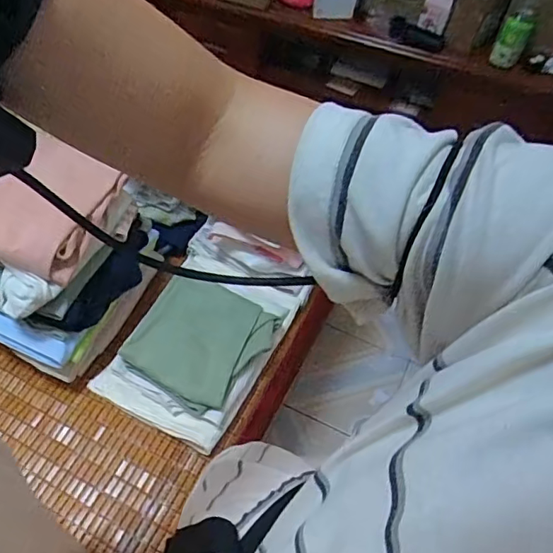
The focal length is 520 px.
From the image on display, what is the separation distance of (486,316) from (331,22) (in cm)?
151.9

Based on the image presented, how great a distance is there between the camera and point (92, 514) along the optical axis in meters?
0.773

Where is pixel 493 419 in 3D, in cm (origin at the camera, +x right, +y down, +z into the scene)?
(8.3, 5.7, 21.3)

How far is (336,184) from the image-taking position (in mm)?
240

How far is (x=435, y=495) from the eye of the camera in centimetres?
21.4

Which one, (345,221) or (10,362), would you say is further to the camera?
(10,362)

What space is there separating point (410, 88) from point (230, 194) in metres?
1.548

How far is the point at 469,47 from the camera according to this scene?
1544mm

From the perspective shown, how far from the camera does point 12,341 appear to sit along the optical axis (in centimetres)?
83.4

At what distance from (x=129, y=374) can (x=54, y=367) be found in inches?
5.15

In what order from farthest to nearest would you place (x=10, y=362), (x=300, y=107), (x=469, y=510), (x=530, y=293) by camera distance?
(x=10, y=362)
(x=300, y=107)
(x=530, y=293)
(x=469, y=510)

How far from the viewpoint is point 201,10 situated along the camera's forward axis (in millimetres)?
1803

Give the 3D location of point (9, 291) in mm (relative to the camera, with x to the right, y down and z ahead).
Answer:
(-423, 24, 773)

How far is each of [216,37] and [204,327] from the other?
1311 mm

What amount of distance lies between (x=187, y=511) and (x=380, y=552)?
0.370m

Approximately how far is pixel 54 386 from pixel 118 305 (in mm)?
193

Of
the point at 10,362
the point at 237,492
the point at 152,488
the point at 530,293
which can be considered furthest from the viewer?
the point at 10,362

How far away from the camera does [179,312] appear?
2.972 ft

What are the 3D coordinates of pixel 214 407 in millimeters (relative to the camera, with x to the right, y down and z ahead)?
(-105, 220, 839)

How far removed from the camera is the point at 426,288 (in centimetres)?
25.4

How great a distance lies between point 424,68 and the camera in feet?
5.502

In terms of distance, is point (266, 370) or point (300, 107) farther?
point (266, 370)
